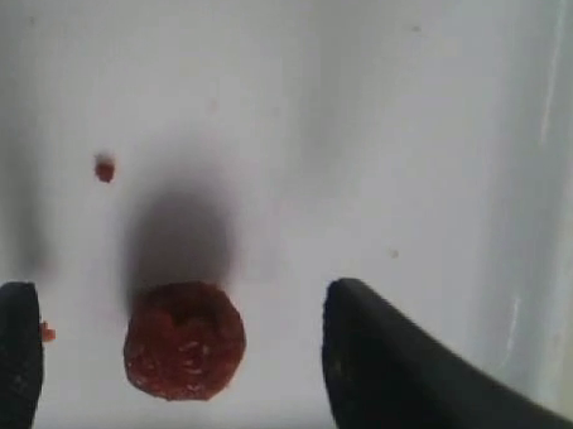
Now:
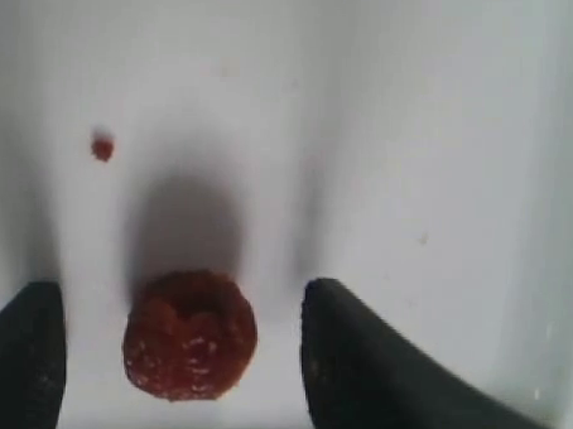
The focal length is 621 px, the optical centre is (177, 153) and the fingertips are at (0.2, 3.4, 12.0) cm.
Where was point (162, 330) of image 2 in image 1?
[160, 335]
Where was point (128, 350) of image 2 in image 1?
[128, 353]
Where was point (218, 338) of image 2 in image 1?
[211, 342]
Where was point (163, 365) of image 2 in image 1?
[161, 366]
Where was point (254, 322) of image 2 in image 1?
[242, 327]
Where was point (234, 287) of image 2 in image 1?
[223, 295]
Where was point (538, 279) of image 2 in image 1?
[497, 285]
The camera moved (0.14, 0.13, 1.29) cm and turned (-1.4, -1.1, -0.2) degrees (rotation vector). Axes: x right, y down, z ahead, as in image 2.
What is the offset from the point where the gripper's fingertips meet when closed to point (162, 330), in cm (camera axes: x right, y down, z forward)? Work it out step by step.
Match in image 1: (160, 335)
Lens distortion: small, but the point shifts too little to triangulate reliably
Depth by eye ≈ 11.0 cm
Right of the camera = (x - centre x) · depth / focal length = (162 - 177) · 11.0 / 621 = -0.3 cm
Down from the camera = (y - centre y) · depth / focal length = (330 - 153) · 11.0 / 621 = 3.1 cm
From the fingertips = (right, down, depth) - fingertips = (-0.3, 3.1, 11.0) - (0.2, 3.4, 12.0) = (-0.5, -0.3, -1.0) cm
Between the fingers? yes
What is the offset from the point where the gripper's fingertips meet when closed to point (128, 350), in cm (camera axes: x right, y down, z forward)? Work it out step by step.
Match in image 1: (128, 353)
Lens distortion: small
Without the rotation = (128, 353) rotated by (1.4, 1.1, 0.2) degrees = (140, 336)
Disparity in y = 336 - 350 = -14 px
Pixels from centre = 336 - 153 = 183 px
Depth = (focal length · move down - pixels from centre · move ahead) / disparity = (621 · 0.13 - 183 · 1.29) / (-14) = (80.73 - 236.07) / (-14) = -155.34 / (-14) = 11.1 cm
Right of the camera = (x - centre x) · depth / focal length = (128 - 177) · 11.1 / 621 = -0.9 cm
Down from the camera = (y - centre y) · depth / focal length = (350 - 153) · 11.1 / 621 = 3.5 cm
From the fingertips = (right, down, depth) - fingertips = (-0.9, 3.5, 11.1) - (0.2, 3.4, 12.0) = (-1.1, 0.1, -0.9) cm
Between the fingers? yes
